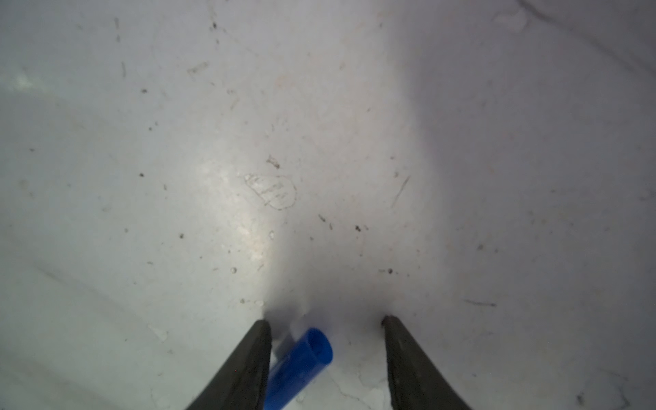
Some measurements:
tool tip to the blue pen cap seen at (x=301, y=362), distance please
13 mm
